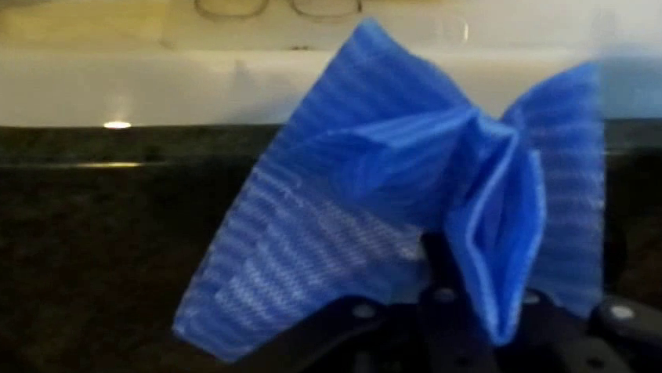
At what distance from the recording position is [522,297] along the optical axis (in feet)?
0.406

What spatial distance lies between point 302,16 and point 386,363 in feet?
0.459

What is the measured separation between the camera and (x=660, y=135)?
19.2 centimetres

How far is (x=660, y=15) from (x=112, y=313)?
0.804 feet

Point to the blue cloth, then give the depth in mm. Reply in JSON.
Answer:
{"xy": [324, 243], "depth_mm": 152}

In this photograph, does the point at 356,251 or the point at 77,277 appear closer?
the point at 356,251

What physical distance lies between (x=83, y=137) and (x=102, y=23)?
0.047 metres

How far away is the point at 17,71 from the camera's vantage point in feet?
0.630

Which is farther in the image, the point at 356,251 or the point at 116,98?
the point at 116,98

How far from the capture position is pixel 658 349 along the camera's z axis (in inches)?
4.21

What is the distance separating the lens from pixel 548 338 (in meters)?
0.104

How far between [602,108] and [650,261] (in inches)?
2.71

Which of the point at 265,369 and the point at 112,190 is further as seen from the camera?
the point at 112,190

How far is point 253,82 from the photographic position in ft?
0.649

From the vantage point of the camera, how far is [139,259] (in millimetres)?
206

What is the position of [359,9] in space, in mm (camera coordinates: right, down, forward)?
(11, -67, 220)

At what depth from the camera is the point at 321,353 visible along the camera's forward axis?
105 mm

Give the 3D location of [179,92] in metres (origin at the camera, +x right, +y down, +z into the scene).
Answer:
(-0.051, -0.031, 0.195)
